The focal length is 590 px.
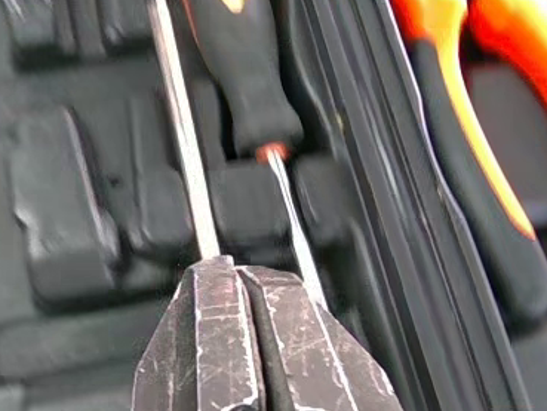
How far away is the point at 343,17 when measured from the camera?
0.524 ft

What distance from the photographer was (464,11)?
16.9 cm

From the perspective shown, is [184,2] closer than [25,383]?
No

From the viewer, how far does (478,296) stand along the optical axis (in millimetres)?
133

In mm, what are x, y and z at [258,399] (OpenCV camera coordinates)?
(-2, 21, 63)

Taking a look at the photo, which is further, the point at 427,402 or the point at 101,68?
the point at 101,68

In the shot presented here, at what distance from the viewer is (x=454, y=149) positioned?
0.149 meters

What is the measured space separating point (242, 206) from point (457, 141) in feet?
0.176

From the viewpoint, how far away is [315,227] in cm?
14.3

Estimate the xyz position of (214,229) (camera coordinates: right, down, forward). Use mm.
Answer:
(-14, 6, 139)

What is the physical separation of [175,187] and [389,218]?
50 mm

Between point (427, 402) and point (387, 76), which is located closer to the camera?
point (427, 402)

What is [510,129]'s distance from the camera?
16.2cm

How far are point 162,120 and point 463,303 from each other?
0.277 ft

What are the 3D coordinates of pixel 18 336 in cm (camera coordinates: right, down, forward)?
(-6.3, 3.2, 13.7)

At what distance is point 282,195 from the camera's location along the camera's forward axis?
14.6 cm

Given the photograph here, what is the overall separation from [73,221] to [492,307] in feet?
0.315

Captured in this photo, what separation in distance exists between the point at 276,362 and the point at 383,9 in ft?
0.385

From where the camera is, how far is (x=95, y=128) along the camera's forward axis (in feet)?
0.526

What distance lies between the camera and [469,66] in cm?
16.9

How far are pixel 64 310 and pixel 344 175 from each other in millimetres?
76
